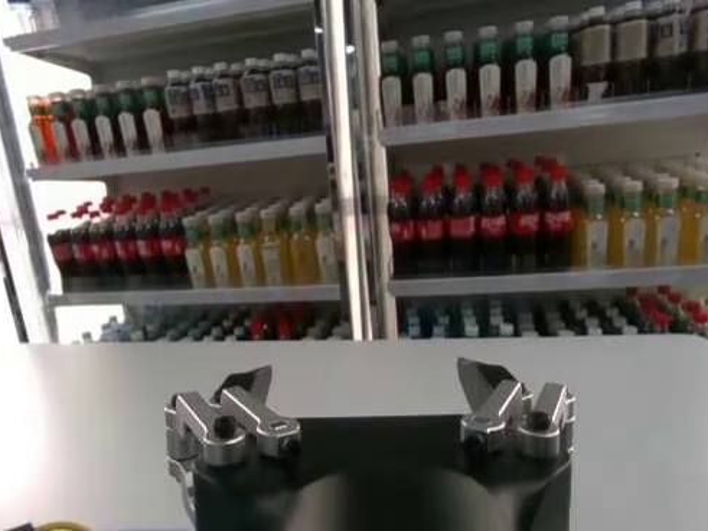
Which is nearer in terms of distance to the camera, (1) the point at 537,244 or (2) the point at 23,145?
(1) the point at 537,244

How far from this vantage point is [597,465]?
1.218ft

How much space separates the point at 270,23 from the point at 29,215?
151.5 cm

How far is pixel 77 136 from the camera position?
130.1cm

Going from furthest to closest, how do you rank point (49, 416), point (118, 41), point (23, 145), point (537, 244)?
point (23, 145), point (118, 41), point (537, 244), point (49, 416)

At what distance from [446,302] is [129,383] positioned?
931mm

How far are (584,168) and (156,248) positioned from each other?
3.931 ft

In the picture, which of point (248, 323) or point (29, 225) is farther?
point (29, 225)

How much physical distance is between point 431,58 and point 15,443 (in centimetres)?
104.7

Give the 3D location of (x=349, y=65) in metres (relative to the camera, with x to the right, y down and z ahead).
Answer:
(-0.009, -0.420, 1.010)

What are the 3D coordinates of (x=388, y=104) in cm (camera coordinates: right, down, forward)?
(8.0, -37.3, 111.5)

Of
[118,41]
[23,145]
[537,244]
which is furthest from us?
[23,145]

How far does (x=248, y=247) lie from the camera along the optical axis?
4.066 ft

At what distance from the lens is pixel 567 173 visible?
120.5 centimetres

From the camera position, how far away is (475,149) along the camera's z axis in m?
1.372

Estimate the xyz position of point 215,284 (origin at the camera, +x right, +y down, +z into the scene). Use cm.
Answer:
(-37.2, 5.2, 128.3)

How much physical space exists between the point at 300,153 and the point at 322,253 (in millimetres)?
247

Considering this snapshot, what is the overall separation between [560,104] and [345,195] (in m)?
0.520

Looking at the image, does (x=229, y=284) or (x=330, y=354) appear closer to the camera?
(x=330, y=354)

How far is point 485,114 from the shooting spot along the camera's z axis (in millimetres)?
1095

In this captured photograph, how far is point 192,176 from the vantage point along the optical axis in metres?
1.554

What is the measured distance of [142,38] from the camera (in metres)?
1.281

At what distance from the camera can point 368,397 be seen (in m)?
0.503
